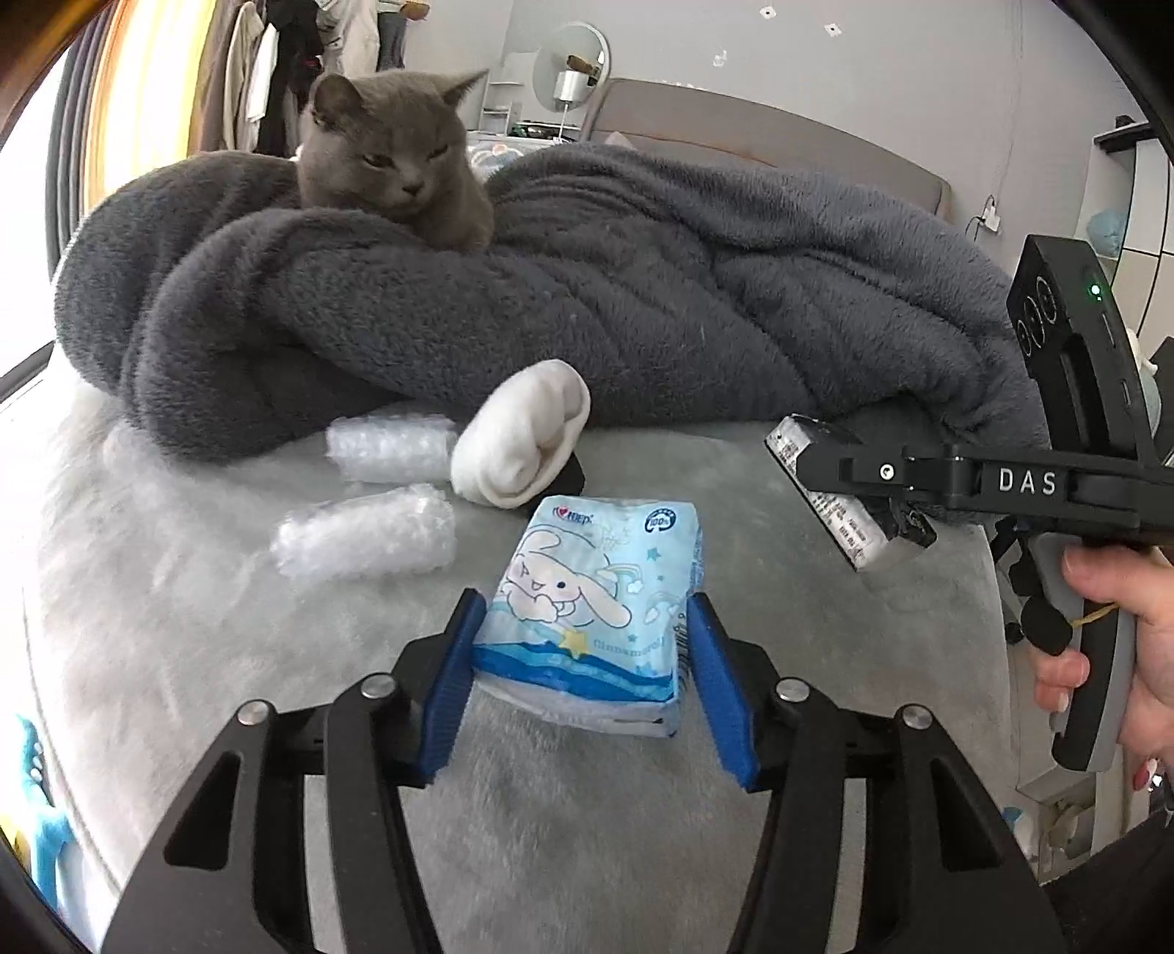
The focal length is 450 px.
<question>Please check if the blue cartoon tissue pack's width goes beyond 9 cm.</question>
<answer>no</answer>
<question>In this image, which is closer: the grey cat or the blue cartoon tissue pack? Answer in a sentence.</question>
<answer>It looks like the blue cartoon tissue pack is nearer.</answer>
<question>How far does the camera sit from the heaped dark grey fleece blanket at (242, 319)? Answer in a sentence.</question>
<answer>It's 15.5 cm away.</answer>
